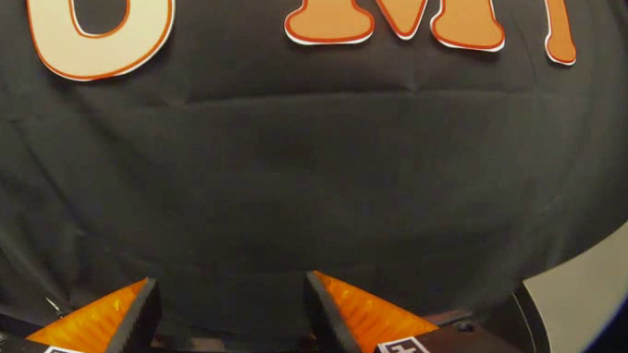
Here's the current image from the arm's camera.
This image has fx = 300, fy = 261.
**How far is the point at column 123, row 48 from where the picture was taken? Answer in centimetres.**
33.5

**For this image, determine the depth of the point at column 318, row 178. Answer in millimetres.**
483

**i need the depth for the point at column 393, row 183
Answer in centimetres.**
50.7

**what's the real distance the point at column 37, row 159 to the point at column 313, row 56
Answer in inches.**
22.4

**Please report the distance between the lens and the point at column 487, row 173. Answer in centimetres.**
52.9

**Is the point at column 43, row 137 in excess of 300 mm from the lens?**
Yes.

